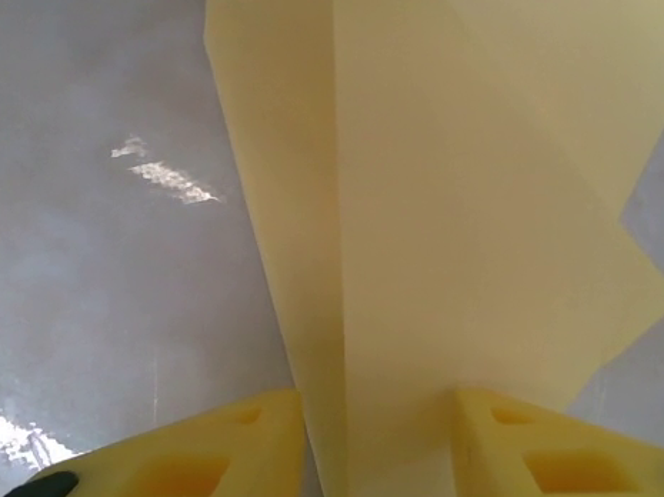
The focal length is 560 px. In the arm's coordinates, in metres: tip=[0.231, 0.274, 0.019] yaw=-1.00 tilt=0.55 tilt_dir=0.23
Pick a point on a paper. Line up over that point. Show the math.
Paper: at (461, 140)
Where the gripper would land: (367, 397)
Error right in the image ≈ 0.019 m
Error up in the image ≈ 0.048 m
Image right, in the arm's axes = (cos(yaw), sin(yaw)) = (cos(-1.00), sin(-1.00)) = (0.540, -0.841)
Image up, in the arm's axes = (-sin(yaw), cos(yaw)) = (0.841, 0.540)
Move = error right × image right + error up × image up = 0.019 × (0.540, -0.841) + 0.048 × (0.841, 0.540) = (0.051, 0.010) m
New position = tip + move = (0.231, 0.274) + (0.051, 0.010) = (0.282, 0.284) m
Length of the move = √(0.051² + 0.010²) = 0.052 m
Lined up to begin with (within 0.02 m)? 0.052 ≥ 0.02, so no
